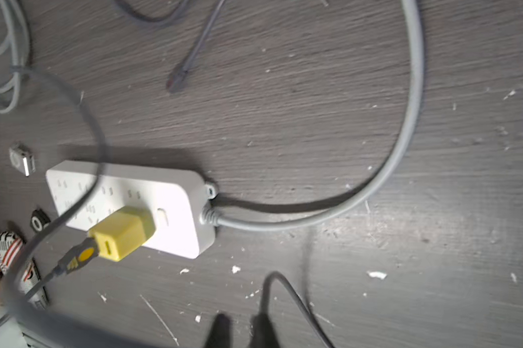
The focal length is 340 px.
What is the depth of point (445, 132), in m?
0.202
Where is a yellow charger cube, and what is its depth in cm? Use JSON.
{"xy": [126, 228], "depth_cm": 29.9}
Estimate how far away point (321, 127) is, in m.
0.242
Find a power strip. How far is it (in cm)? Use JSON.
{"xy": [173, 193], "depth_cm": 29.8}
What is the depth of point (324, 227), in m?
0.266
